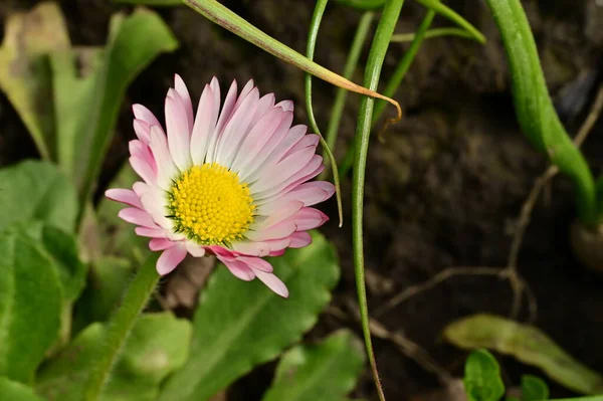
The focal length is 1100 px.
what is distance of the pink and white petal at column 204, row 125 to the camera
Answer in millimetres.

110 mm

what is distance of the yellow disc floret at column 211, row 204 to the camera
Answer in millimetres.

111 mm

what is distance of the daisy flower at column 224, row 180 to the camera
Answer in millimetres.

114 mm

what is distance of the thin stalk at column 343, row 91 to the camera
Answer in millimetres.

153 mm

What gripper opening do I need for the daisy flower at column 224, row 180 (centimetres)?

2.1 cm

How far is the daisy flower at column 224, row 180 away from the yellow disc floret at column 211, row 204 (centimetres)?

0.4 cm

